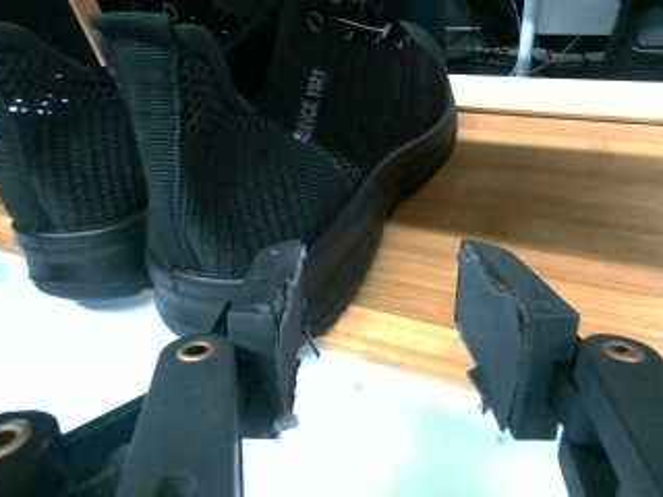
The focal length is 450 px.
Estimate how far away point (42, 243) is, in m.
0.19
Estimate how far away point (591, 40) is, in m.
1.40
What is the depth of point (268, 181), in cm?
16.5
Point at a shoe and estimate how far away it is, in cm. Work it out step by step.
Location: (63, 148)
Endpoints: (9, 26), (119, 295)
Size in pixels = sqrt((119 - 9)^2 + (295 - 26)^2) = 291 px
True size ≈ 11.4 cm
Depth = focal length * true size / size in pixels = 450 * 11.4 / 291 = 17.6 cm
